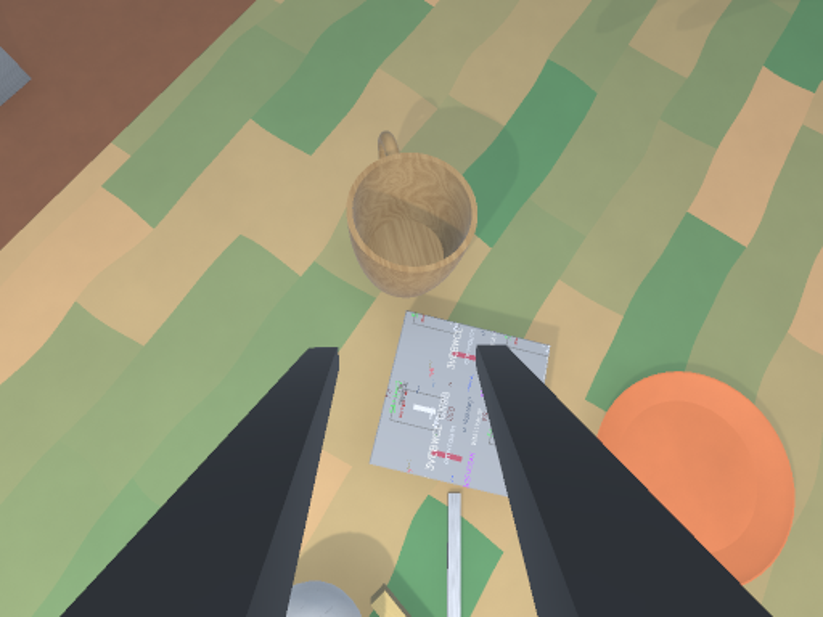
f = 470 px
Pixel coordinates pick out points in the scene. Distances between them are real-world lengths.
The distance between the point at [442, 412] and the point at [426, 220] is 0.152 meters.
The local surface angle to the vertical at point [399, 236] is 90°.
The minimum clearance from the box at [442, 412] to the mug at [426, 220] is 0.012 meters.
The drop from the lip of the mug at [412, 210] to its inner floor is 0.078 meters.
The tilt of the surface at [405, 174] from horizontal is 88°.
